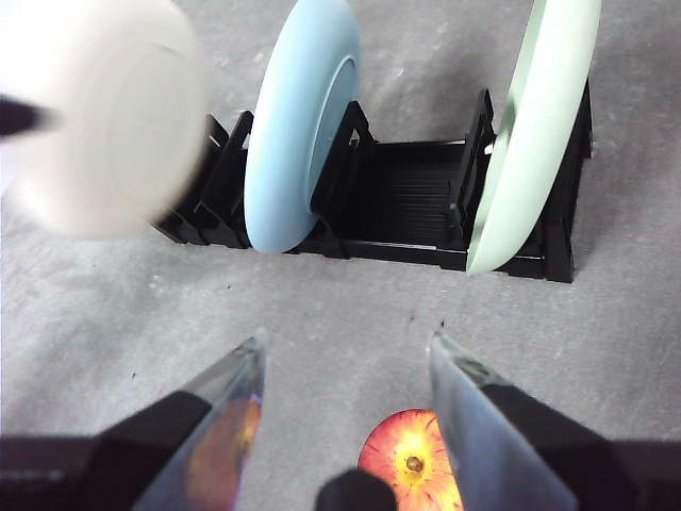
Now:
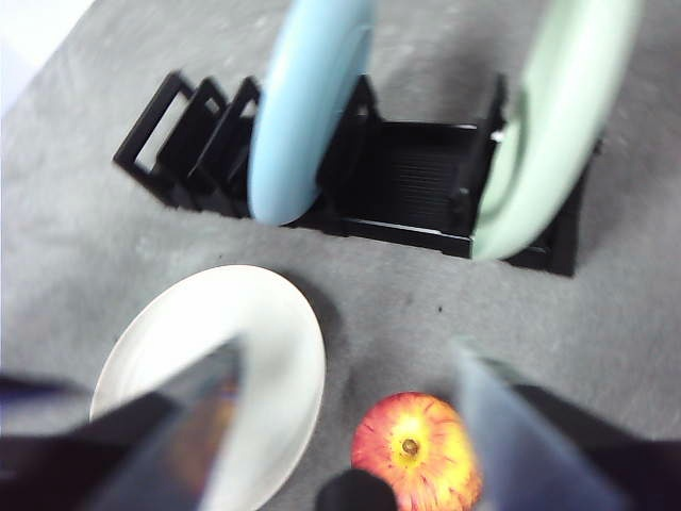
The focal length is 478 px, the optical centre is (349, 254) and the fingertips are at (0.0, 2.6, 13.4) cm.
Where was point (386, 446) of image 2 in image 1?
[391, 465]
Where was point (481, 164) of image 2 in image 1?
[471, 177]
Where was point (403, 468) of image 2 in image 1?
[408, 486]
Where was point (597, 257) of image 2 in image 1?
[594, 261]
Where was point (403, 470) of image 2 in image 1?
[408, 487]
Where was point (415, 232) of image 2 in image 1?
[413, 249]
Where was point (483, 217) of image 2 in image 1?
[476, 229]
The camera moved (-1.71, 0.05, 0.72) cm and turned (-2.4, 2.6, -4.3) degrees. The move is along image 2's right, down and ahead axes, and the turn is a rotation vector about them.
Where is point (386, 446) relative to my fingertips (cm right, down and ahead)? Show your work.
Same point in image 1: (391, 465)
Lens distortion: small
With the camera's turn undone = (391, 465) rotated by (2.4, -2.6, 4.3) degrees = (354, 443)
Shift in x = 354 - 386 = -32 px
Pixels from centre = 354 - 349 = 5 px
Depth = (focal length × move right - pixels from centre × move ahead) / shift = (478 × (-1.71) - 5 × 0.72) / (-32) = (-817.38 - 3.6) / (-32) = -820.98 / (-32) = 25.7 cm
Right of the camera = (x - centre x) × depth / focal length = (386 - 349) × 25.7 / 478 = 2.0 cm
Down from the camera = (y - centre y) × depth / focal length = (446 - 254) × 25.7 / 478 = 10.3 cm
From the fingertips = (right, down, depth) - fingertips = (2.0, 10.3, 25.7) - (0.0, 2.6, 13.4) = (2.0, 7.7, 12.3) cm
Between the fingers? no
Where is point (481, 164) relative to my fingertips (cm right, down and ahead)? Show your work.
Same point in image 1: (471, 177)
Lens distortion: small
With the camera's turn undone = (471, 177) rotated by (2.4, -2.6, 4.3) degrees = (455, 166)
Shift in x = 455 - 481 = -26 px
Pixels from centre = 455 - 349 = 106 px
Depth = (focal length × move right - pixels from centre × move ahead) / shift = (478 × (-1.71) - 106 × 0.72) / (-26) = (-817.38 - 76.32) / (-26) = -893.7 / (-26) = 34.4 cm
Right of the camera = (x - centre x) × depth / focal length = (481 - 349) × 34.4 / 478 = 9.5 cm
Down from the camera = (y - centre y) × depth / focal length = (164 - 254) × 34.4 / 478 = -6.5 cm
From the fingertips = (right, down, depth) - fingertips = (9.5, -6.5, 34.4) - (0.0, 2.6, 13.4) = (9.5, -9.1, 21.0) cm
Between the fingers? no
